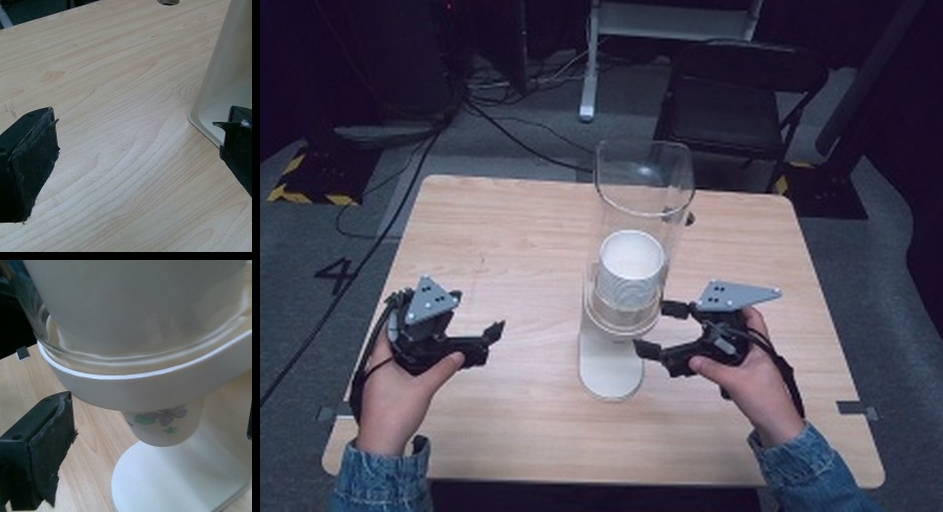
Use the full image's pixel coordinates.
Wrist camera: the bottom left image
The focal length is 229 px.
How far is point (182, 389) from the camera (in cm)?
7.9
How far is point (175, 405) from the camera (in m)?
0.084
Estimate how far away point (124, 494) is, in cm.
22.0
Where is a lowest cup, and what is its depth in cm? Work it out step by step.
Pixel: (162, 426)
Endpoints: (134, 431), (200, 419)
Apparent span = √((200 - 134)² + (431 - 419)²) = 67 px
Real span ≈ 4.1 cm
Depth = focal length × real span / apparent span = 229 × 4.1 / 67 = 14.0 cm
